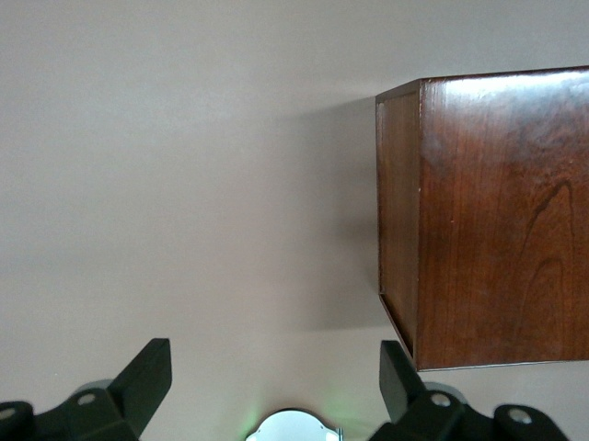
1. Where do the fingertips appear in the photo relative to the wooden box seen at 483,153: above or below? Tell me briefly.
In the photo, the fingertips are below the wooden box seen at 483,153.
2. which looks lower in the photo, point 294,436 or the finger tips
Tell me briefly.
Point 294,436 is lower in the photo.
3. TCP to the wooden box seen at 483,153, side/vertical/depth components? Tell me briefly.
Approximately 20.5 centimetres right, 11.8 centimetres up and 22.0 centimetres forward.
